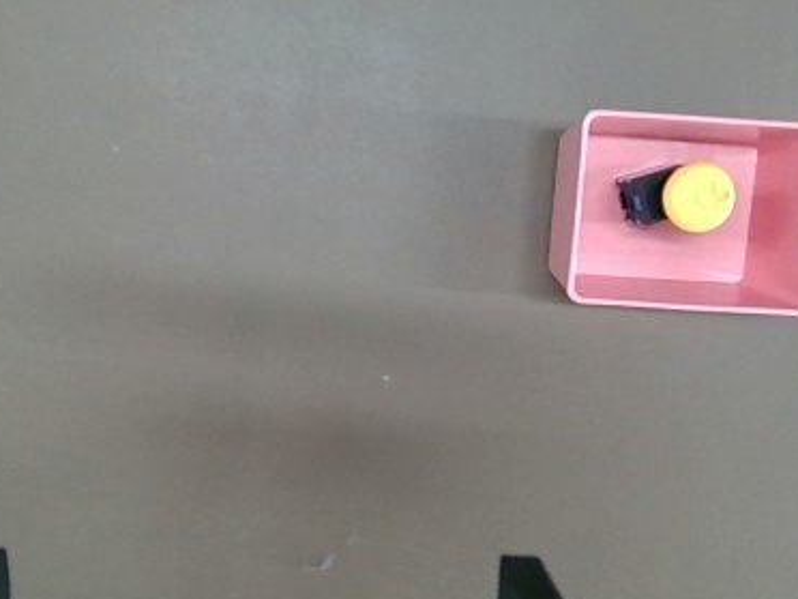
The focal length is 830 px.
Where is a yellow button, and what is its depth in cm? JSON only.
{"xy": [700, 190], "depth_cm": 45.2}
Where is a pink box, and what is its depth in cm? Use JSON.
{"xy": [756, 265], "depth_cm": 52.8}
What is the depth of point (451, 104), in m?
0.53
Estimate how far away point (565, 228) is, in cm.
49.8
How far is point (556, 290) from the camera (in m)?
0.54
